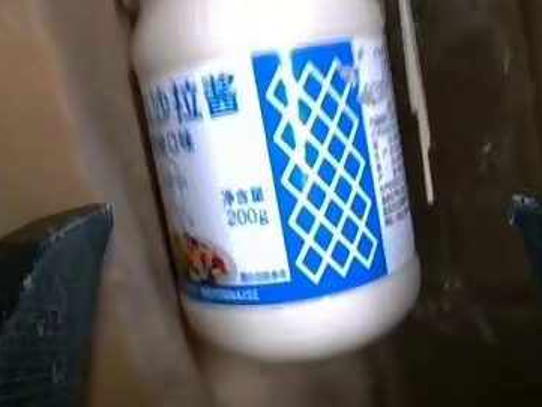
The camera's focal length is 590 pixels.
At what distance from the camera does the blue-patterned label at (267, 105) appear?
~0.105 m
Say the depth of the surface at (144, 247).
~0.119 m
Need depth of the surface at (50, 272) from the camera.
~0.076 m
